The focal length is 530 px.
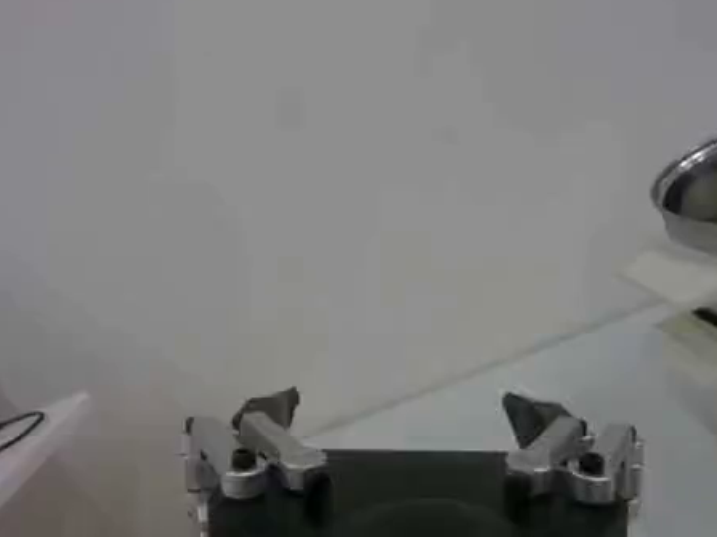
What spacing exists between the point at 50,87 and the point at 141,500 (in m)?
0.573

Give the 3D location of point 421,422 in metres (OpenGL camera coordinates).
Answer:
(0.078, -0.190, -0.650)

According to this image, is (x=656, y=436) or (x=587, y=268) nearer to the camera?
(x=656, y=436)

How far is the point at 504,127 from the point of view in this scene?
59.2 centimetres

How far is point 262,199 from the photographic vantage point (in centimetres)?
62.8

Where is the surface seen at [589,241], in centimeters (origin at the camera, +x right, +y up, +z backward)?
(28.1, 3.3, -63.2)

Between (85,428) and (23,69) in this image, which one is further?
(85,428)

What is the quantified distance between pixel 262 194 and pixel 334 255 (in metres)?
0.112

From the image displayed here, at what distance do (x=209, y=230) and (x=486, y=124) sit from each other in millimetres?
348

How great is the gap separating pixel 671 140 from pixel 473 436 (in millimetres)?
406

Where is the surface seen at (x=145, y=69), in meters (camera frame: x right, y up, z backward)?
(-0.232, 0.217, -0.583)

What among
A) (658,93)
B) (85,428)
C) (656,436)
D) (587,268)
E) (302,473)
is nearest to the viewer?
(302,473)

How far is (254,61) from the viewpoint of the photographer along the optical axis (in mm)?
578

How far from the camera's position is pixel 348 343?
688 millimetres

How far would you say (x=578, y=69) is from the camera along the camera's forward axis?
0.569 metres

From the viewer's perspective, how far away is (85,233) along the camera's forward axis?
2.124 feet

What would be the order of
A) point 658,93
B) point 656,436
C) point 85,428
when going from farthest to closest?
1. point 85,428
2. point 658,93
3. point 656,436

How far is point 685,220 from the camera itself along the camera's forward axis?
31.7 centimetres

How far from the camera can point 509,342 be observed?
0.679 m

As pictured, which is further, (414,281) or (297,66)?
(414,281)

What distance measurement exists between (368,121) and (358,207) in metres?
0.100

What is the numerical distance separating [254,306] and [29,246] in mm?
280

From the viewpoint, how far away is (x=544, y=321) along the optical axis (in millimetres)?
668
